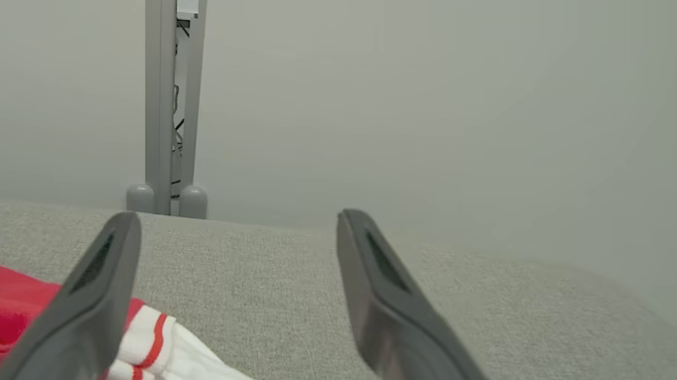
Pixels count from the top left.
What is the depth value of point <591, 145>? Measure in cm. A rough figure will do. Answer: ~71 centimetres
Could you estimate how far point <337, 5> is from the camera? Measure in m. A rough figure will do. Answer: ~0.58 metres
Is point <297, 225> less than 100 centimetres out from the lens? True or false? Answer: true
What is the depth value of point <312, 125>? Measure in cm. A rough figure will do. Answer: ~64 centimetres
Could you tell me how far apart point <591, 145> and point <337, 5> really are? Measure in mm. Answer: ~383 millimetres
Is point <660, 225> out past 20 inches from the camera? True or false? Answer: true
